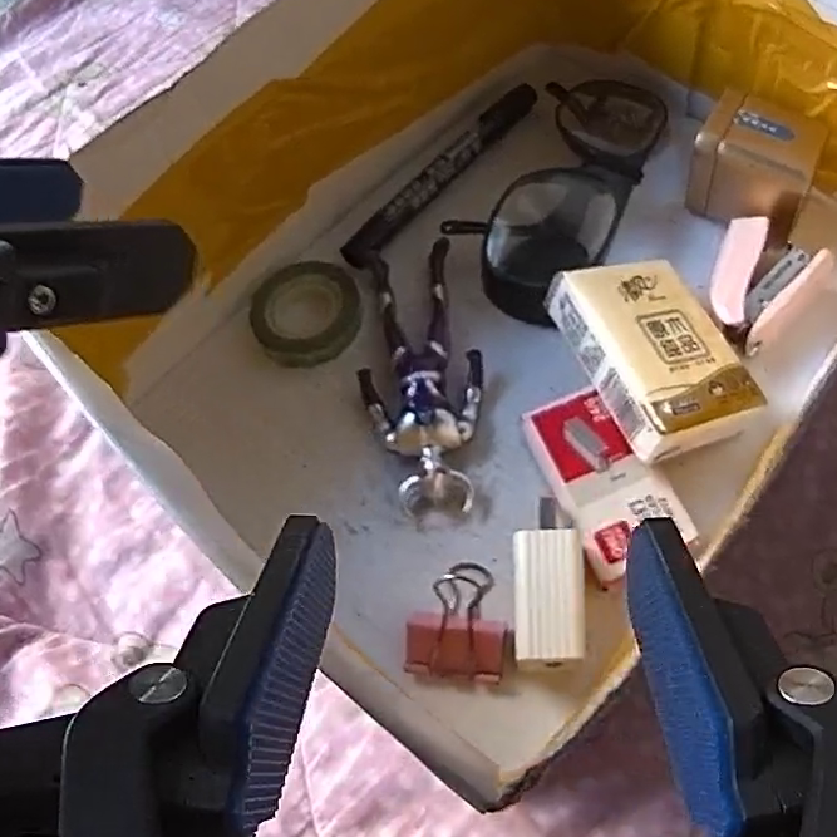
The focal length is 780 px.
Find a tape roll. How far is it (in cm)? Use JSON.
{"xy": [304, 315], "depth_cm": 32.1}
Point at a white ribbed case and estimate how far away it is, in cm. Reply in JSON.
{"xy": [549, 594], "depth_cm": 24.1}
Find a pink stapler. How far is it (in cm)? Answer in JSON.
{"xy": [772, 284], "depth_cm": 29.7}
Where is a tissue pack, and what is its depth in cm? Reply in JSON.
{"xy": [653, 359], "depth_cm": 26.2}
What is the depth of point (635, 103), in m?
0.367
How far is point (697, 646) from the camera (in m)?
0.086
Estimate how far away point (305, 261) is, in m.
0.333
